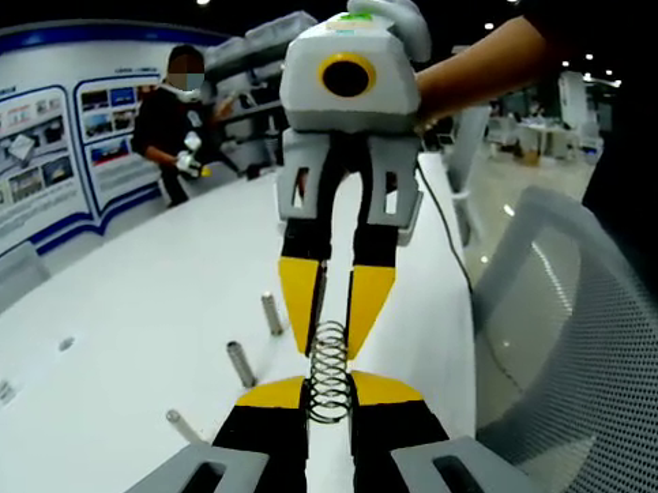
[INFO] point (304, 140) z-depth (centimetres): 16
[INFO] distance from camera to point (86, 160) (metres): 1.56
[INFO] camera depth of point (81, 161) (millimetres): 1512
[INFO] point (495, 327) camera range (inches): 11
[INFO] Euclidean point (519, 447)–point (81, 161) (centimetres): 258
